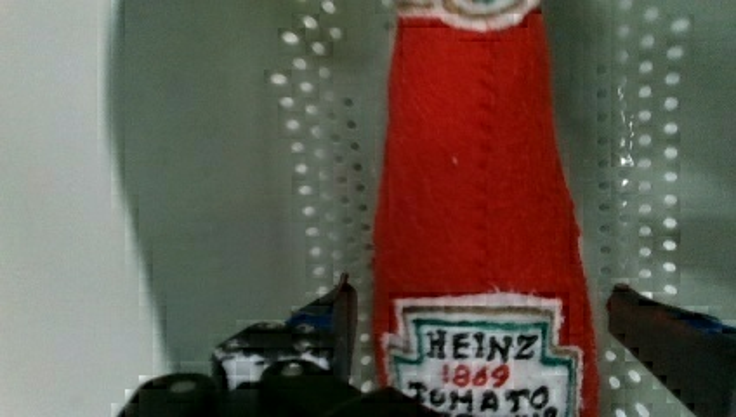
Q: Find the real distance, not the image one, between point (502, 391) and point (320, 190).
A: Somewhere around 89 mm.
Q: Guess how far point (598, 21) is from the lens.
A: The depth is 181 mm.
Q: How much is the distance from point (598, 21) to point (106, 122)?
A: About 171 mm.
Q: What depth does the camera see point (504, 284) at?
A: Depth: 160 mm.
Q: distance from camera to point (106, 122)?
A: 185 mm.
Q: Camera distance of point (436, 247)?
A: Point (436, 247) sits about 162 mm away.
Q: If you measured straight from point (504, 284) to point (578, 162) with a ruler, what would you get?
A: Roughly 58 mm in a straight line.
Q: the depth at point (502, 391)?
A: Estimated at 164 mm.
